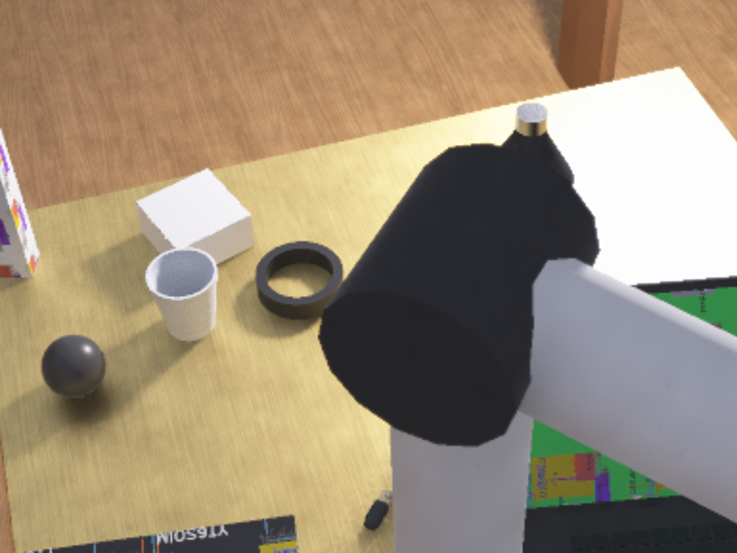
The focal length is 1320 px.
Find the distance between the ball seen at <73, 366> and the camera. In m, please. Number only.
1.34

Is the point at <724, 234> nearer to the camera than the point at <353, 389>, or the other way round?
point at <353, 389>

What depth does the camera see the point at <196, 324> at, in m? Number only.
1.41

